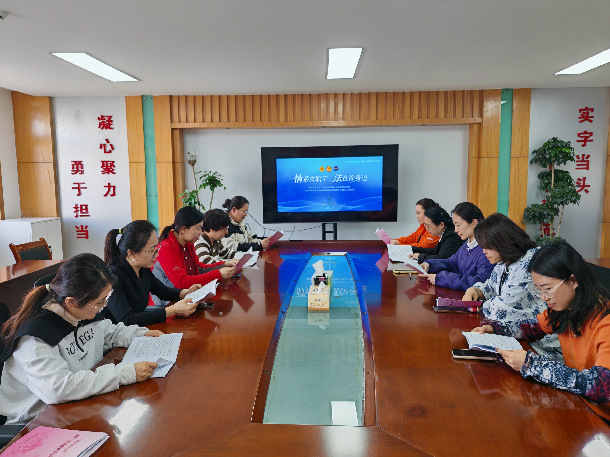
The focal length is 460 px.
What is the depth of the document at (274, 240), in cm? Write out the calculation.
Edge pixels: (267, 247), (283, 233)
Physical size ≈ 20.2 cm
Size in the image = √((283 − 267)² + (247 − 233)²) = 21 px
Depth = focal length × physical size / size in the image = 460 × 20.2 / 21 = 442.5 cm
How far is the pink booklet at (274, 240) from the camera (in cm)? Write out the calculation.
Edge pixels: (267, 247), (283, 233)
Physical size ≈ 20.0 cm
Size in the image = √((283 − 267)² + (247 − 233)²) = 21 px
Depth = focal length × physical size / size in the image = 460 × 20.0 / 21 = 438.1 cm
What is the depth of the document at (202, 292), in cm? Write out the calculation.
Edge pixels: (183, 299), (217, 280)
Physical size ≈ 20.9 cm
Size in the image = √((217 − 183)² + (299 − 280)²) = 39 px
Depth = focal length × physical size / size in the image = 460 × 20.9 / 39 = 246.5 cm
